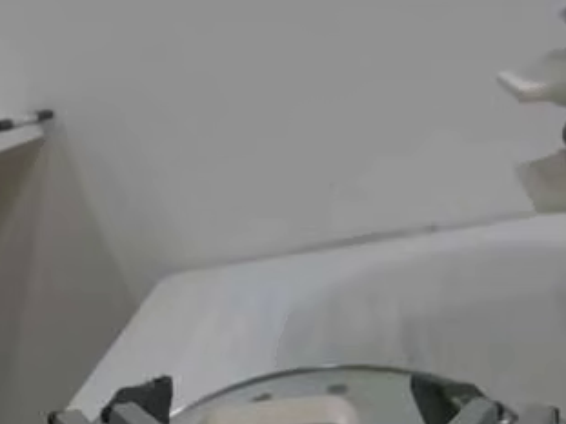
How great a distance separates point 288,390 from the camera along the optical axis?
0.430m

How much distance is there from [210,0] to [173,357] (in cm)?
38.0

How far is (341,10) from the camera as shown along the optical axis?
0.642 metres

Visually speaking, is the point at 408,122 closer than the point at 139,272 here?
Yes

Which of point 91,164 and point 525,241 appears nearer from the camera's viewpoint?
point 525,241

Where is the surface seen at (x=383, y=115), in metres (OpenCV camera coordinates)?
(0.108, -0.104, 0.665)

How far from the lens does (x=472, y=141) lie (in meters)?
0.660

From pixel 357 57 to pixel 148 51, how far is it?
0.764 feet

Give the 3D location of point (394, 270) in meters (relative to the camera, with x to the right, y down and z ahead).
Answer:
(0.111, 0.059, 0.610)

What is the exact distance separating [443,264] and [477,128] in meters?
0.160

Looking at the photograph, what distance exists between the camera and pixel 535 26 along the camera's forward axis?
0.622 m

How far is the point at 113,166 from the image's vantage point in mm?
724

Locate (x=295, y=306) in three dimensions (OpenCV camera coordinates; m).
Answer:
(0.012, 0.091, 0.576)

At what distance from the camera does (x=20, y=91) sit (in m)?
0.714

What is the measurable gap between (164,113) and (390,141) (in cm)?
25.8

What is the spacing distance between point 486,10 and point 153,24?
1.152 ft

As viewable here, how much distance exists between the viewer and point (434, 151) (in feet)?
2.195

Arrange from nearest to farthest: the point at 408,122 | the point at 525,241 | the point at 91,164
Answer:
the point at 525,241
the point at 408,122
the point at 91,164

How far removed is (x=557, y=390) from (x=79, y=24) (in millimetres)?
602

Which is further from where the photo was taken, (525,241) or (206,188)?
(206,188)

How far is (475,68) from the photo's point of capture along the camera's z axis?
640 mm

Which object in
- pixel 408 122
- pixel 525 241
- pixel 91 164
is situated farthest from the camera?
pixel 91 164

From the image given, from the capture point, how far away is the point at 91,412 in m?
0.461
